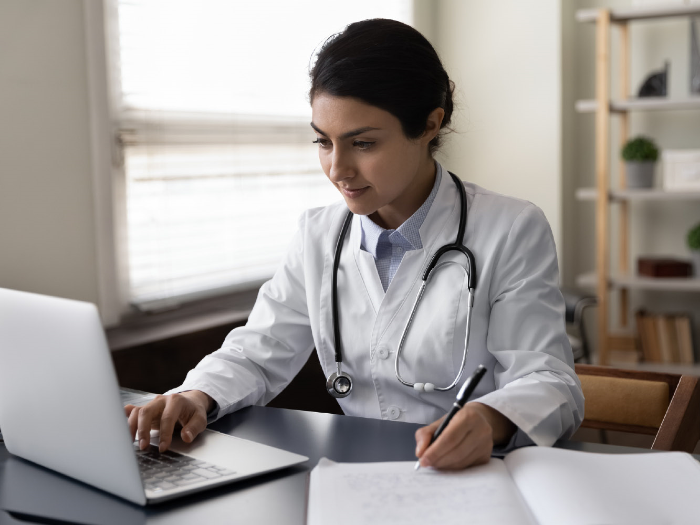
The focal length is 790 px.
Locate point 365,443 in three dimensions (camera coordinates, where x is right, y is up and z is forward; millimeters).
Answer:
(21, -243, 1057)

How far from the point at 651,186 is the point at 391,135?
2.61m

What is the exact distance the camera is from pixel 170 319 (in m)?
2.54

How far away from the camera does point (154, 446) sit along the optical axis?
1.05m

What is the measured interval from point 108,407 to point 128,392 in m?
0.55

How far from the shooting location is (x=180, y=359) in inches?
90.6

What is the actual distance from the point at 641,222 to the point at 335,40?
115 inches

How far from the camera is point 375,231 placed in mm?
1417

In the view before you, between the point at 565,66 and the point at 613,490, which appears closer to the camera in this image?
the point at 613,490

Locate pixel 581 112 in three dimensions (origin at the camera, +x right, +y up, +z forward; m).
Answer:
(1.17, 0.75, 3.95)

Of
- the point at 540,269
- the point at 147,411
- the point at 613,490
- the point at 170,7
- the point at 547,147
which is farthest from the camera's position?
the point at 547,147

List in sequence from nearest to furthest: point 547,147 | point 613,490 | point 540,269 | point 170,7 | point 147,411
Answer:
point 613,490 → point 147,411 → point 540,269 → point 170,7 → point 547,147

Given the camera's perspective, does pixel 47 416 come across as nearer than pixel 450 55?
Yes

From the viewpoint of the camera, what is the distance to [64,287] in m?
2.20

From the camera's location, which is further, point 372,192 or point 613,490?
point 372,192

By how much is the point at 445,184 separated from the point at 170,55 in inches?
53.8

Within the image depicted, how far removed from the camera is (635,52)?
12.4 feet

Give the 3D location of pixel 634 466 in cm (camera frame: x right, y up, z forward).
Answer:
(33, -24, 91)

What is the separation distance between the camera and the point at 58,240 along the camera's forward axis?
85.1 inches

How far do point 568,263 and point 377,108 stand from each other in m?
2.89

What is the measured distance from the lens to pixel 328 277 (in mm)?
1422

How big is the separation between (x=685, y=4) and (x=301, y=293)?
8.76 feet

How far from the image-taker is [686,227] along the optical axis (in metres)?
3.75
